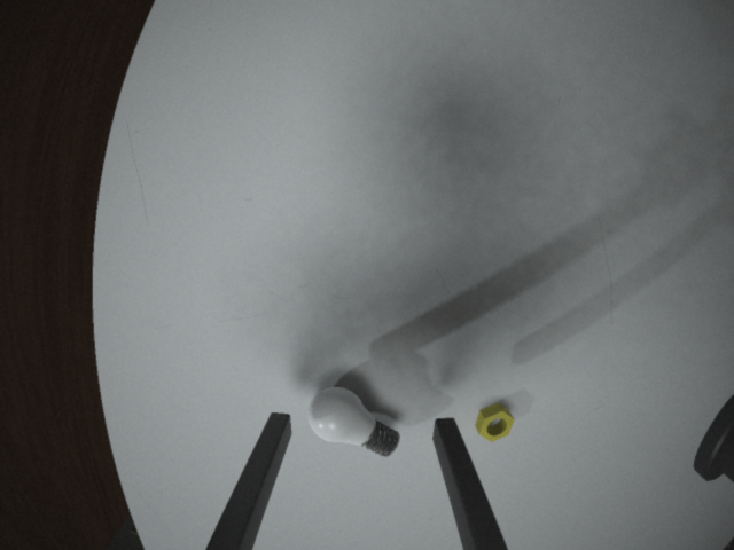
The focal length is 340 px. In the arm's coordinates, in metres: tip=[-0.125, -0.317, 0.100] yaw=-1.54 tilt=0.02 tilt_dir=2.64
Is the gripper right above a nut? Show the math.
Nut: pixel (499, 426)
Going straight down, the gripper lands at: (363, 415)
Offset right in the picture ≈ 0.067 m
Offset up in the picture ≈ -0.017 m
Picture right, in the arm's axes = (cos(yaw), sin(yaw)) = (cos(-1.54), sin(-1.54)) = (0.031, -1.000)
Picture up, in the arm's axes = (-sin(yaw), cos(yaw)) = (1.000, 0.031)
Move = offset right · picture right + offset up · picture up = 0.067 · (0.031, -1.000) + (-0.017) · (1.000, 0.031) = (-0.015, -0.068) m
Goal = tip + move = (-0.125, -0.317) + (-0.015, -0.068) = (-0.140, -0.385) m
Length of the move = √((-0.015)² + (-0.068)²) = 0.070 m
Lined up (within 0.02 m)? 0.070 ≥ 0.02, so no
